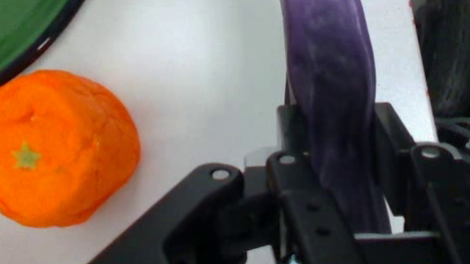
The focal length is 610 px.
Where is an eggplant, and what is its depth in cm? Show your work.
Location: (324, 40)
Opposite edges: (285, 43), (367, 33)
Apparent span = sqrt((367 - 285)^2 + (43 - 33)^2) = 83 px
True span: about 2.6 cm
Distance from the camera = focal length * true span / apparent span = 610 * 2.6 / 83 = 19.1 cm
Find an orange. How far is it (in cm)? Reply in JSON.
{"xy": [51, 148], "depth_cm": 22.5}
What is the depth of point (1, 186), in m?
0.226
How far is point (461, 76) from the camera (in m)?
0.638
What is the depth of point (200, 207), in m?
0.131
